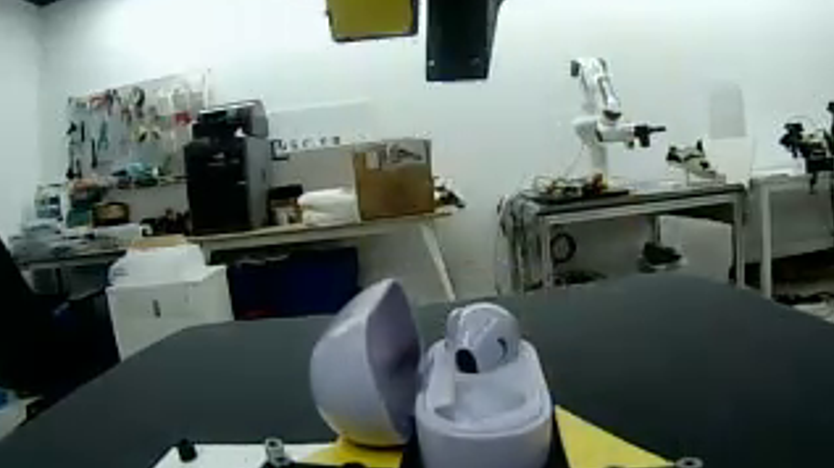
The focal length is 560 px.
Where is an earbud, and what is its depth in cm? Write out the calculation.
Location: (480, 327)
Edge pixels: (452, 347), (516, 323)
Span in pixels = sqrt((516 - 452)^2 + (347 - 323)^2) = 68 px
True span: about 1.4 cm
Depth = focal length * true span / span in pixels = 560 * 1.4 / 68 = 11.5 cm
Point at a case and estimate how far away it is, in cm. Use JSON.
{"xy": [480, 445], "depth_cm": 8.6}
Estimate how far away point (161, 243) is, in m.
2.114
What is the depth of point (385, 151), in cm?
243.7
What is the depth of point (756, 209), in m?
2.835
